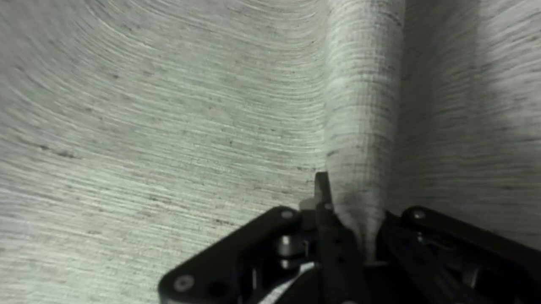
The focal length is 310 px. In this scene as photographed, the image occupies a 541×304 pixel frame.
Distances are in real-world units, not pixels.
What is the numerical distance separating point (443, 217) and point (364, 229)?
3.3 cm

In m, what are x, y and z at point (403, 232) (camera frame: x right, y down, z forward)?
(0.043, 0.026, 0.102)

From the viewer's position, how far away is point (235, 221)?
0.609 feet

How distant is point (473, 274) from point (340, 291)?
0.058 metres

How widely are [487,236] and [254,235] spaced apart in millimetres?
80

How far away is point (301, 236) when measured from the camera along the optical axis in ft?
0.394

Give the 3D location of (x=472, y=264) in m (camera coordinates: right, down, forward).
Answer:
(0.066, 0.037, 0.103)

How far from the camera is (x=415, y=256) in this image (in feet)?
0.296

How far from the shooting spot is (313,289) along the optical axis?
0.280ft

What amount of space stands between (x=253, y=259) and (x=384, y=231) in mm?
44

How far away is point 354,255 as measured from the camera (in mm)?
91

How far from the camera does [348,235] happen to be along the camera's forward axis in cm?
10.0

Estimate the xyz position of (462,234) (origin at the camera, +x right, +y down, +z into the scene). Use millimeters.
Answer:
(65, 28, 106)

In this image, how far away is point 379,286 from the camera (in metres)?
0.087

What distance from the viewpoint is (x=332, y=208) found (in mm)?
123

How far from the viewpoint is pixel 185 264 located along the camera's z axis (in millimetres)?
93
